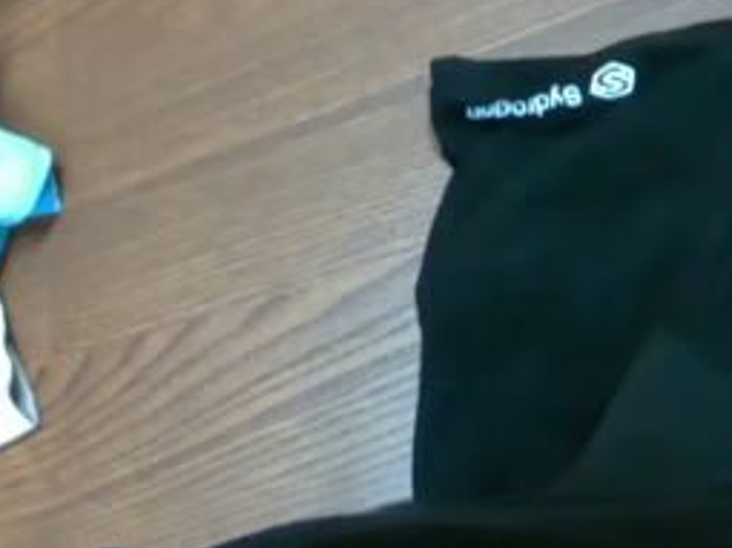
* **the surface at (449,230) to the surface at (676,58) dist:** 128 millimeters
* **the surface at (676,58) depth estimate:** 471 millimeters
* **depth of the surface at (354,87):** 521 millimeters
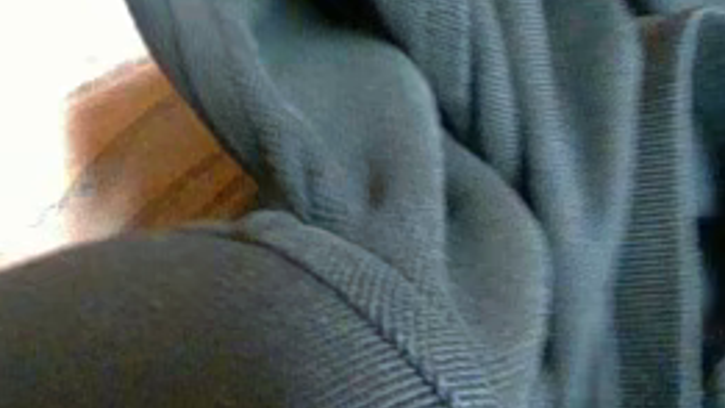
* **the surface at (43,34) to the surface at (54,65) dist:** 8 millimeters
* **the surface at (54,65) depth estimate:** 228 millimeters
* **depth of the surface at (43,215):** 225 millimeters
